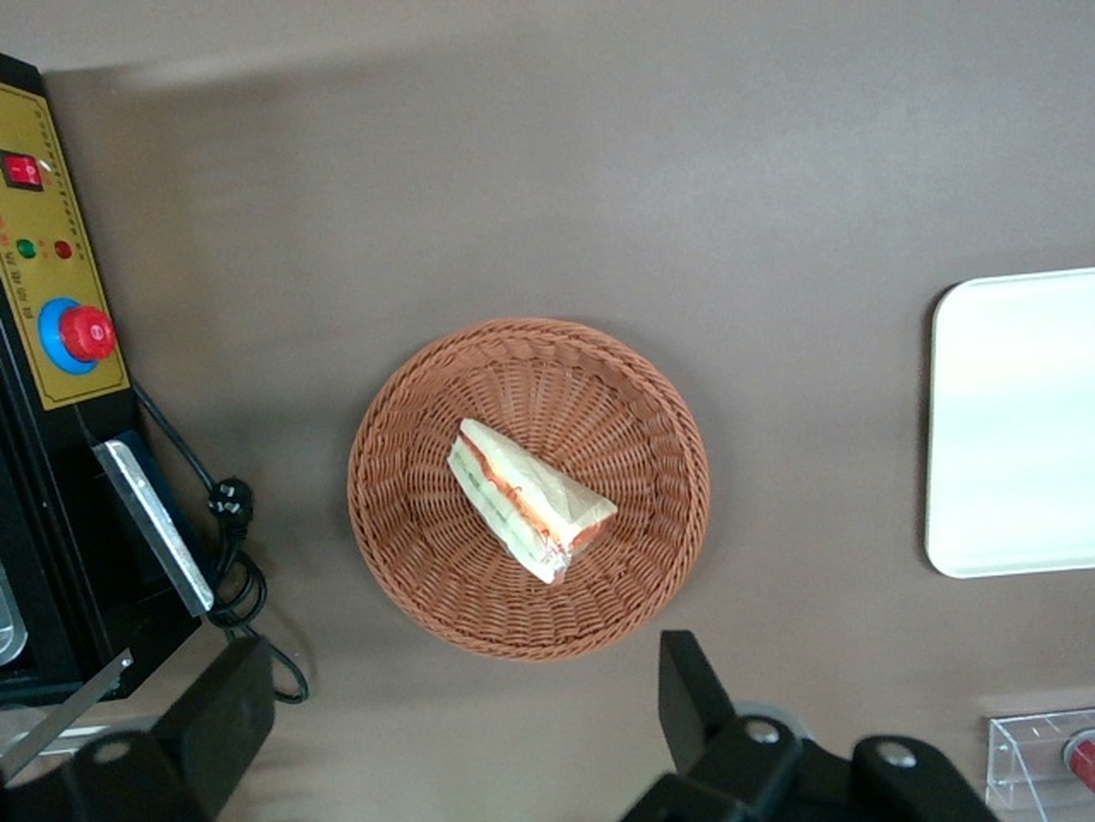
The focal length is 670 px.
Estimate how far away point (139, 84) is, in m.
0.528
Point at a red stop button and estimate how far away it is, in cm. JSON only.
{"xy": [89, 338], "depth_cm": 51.3}
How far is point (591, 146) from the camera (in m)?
0.531
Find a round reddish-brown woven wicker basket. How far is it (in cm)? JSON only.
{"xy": [553, 384], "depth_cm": 56.2}
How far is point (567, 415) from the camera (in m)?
0.569
